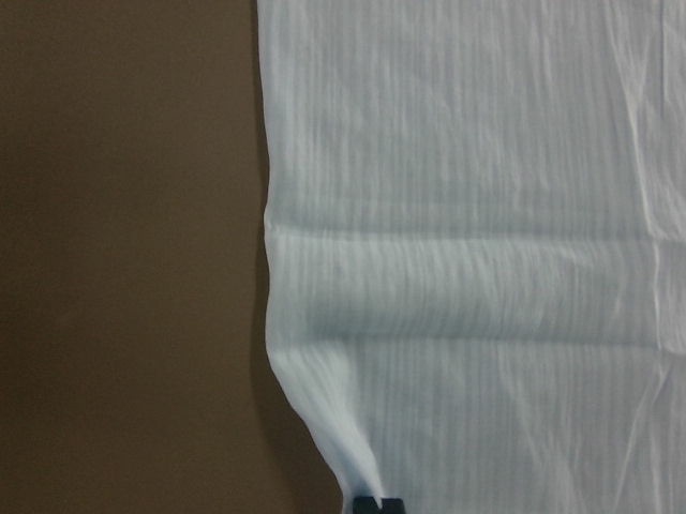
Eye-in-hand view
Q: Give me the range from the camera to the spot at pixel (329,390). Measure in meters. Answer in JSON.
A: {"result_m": 0.175}
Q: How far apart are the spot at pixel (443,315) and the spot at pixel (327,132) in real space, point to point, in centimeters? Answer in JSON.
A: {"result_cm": 8.3}
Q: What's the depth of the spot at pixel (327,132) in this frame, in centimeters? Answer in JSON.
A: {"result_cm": 19.4}
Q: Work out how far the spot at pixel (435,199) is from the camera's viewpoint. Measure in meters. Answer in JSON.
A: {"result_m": 0.194}
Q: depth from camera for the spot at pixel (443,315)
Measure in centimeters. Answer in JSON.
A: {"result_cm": 18.8}
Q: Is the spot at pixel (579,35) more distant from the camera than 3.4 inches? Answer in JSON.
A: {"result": true}
